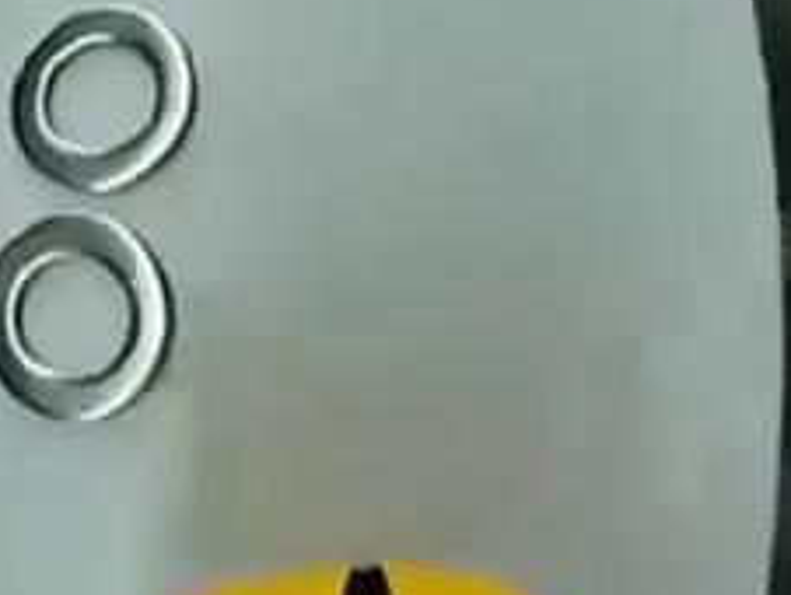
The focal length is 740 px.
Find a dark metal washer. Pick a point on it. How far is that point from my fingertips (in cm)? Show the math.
Where the fingertips would meet: at (334, 519), depth ≈ 12.4 cm
Dark metal washer: at (82, 169), depth ≈ 13.1 cm
Forward = object depth - fingertip depth = 13.1 - 12.4 = 0.7 cm
Right of the fingertips ≈ -4.7 cm
Down from the fingertips ≈ -6.2 cm
Straight-line distance = sqrt(forward^2 + right^2 + down^2) = sqrt(0.7^2 + (-4.7)^2 + (-6.2)^2) = 7.8 cm
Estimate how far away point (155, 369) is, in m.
0.127
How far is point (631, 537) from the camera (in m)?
0.129
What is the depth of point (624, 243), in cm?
13.9
